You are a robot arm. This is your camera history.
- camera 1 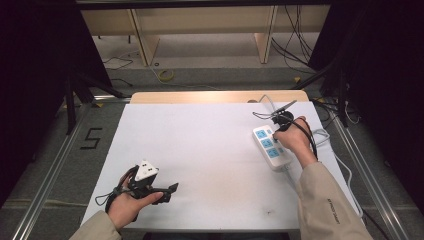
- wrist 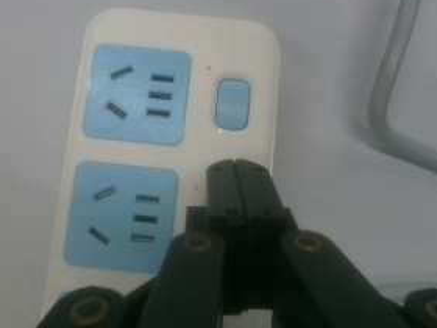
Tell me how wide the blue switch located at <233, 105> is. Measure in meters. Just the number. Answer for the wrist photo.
0.011
